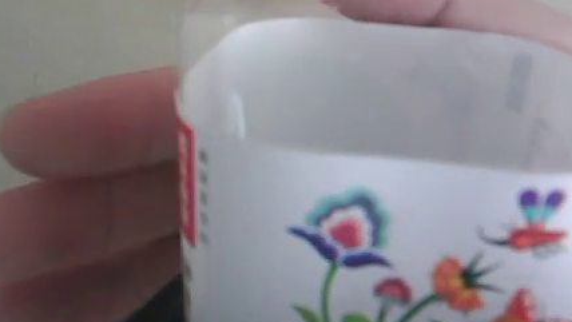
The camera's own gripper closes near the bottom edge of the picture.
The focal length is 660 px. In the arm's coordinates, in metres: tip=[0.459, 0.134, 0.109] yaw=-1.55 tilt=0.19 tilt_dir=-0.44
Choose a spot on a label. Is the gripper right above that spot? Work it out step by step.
Label: pixel (409, 281)
Where the gripper would land: (335, 157)
Error right in the picture ~ -0.001 m
Error up in the picture ~ 0.026 m (measured parallel to the ground, though from here the point appears below the landing spot)
Picture right, in the arm's axes = (cos(yaw), sin(yaw)) = (cos(-1.55), sin(-1.55)) = (0.021, -1.000)
Picture up, in the arm's axes = (-sin(yaw), cos(yaw)) = (1.000, 0.021)
Move = error right * picture right + error up * picture up = -0.001 * (0.021, -1.000) + 0.026 * (1.000, 0.021) = (0.026, 0.002) m
New position = tip + move = (0.459, 0.134) + (0.026, 0.002) = (0.485, 0.136) m
Distance to move = sqrt(0.026**2 + 0.002**2) = 0.026 m
Lined up (within 0.02 m)? 0.026 >= 0.02, so no
